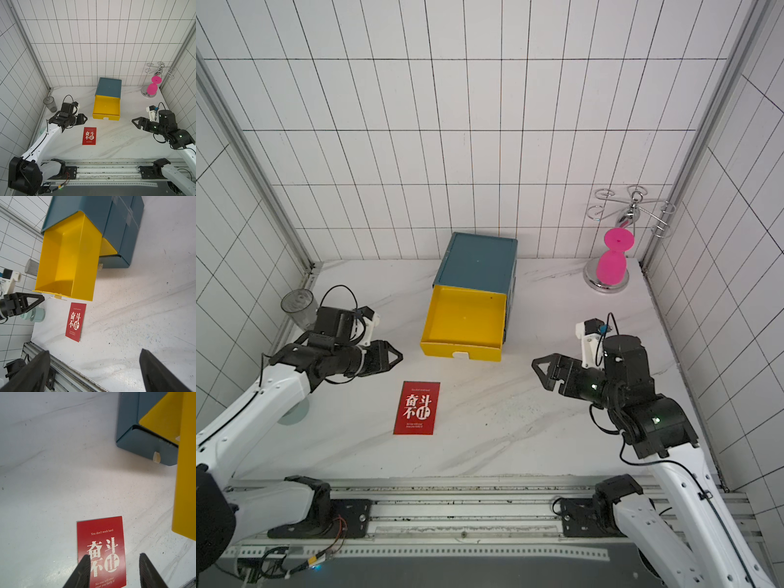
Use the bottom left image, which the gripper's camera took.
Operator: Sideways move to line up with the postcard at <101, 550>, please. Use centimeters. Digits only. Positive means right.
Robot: -2.1
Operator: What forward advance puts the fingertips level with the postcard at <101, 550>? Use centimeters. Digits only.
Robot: 9.3
